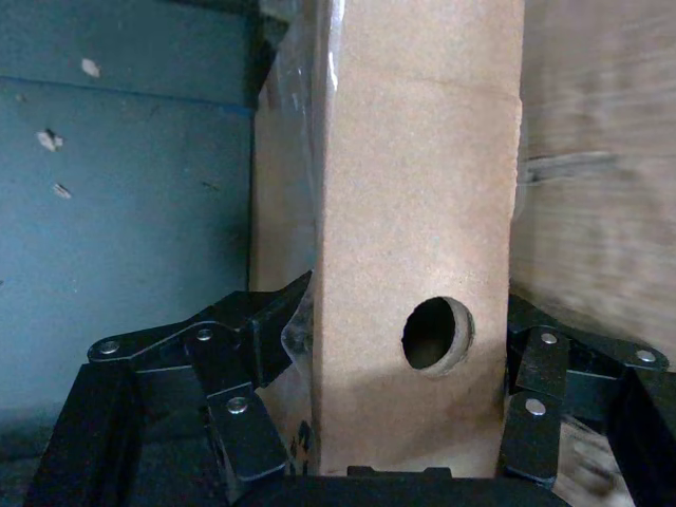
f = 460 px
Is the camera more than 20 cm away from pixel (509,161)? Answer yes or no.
No
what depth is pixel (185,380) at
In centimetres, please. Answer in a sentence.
It's 10.4 cm away.
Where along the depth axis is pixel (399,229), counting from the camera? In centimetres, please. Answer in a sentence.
Its depth is about 10.8 cm.
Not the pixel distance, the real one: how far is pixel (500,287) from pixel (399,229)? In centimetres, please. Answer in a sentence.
I'd say 3.1 cm.
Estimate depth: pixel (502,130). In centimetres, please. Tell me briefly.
11.3 cm from the camera.
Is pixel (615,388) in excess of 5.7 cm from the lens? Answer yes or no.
Yes
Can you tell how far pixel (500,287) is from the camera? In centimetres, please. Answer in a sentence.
That's 11.5 cm.
